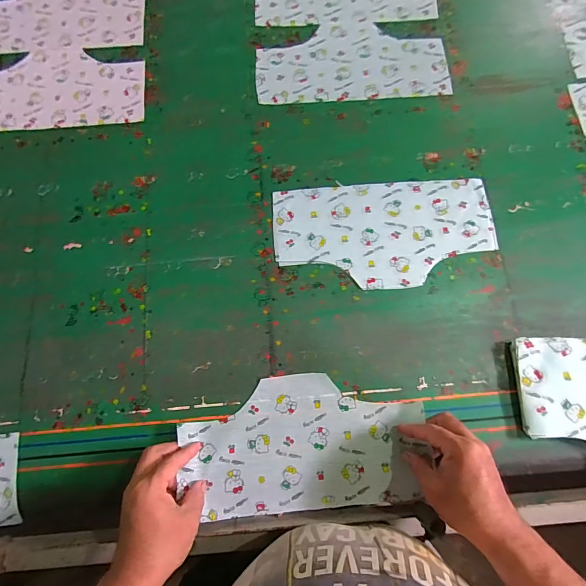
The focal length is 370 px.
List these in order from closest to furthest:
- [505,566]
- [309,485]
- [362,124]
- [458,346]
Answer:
[505,566]
[309,485]
[458,346]
[362,124]

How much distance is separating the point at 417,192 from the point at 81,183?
1.770ft

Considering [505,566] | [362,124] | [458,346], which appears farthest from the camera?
[362,124]

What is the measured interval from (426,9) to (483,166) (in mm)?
344

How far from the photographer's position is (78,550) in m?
0.427

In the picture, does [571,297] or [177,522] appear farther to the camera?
[571,297]

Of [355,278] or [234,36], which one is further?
[234,36]

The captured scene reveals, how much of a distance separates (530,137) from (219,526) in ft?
2.489

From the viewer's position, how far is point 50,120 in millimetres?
639

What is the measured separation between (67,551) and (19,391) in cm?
22.2

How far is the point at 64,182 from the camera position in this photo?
60.0 centimetres

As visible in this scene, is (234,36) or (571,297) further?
(234,36)

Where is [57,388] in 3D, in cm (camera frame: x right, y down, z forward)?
(-33.2, 13.6, 49.1)

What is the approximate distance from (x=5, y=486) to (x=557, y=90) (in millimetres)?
1059

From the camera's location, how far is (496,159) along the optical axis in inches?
24.83

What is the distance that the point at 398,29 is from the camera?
722mm

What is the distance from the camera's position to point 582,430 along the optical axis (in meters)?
0.478

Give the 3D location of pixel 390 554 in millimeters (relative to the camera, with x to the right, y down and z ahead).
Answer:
(93, 251, 336)

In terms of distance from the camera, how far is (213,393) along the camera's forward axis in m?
0.490

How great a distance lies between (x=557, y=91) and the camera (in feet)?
2.260

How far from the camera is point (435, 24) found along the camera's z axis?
731mm

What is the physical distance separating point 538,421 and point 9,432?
70.5cm

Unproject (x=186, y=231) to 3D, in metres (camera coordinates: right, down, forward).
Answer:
(-0.167, -0.092, 0.573)
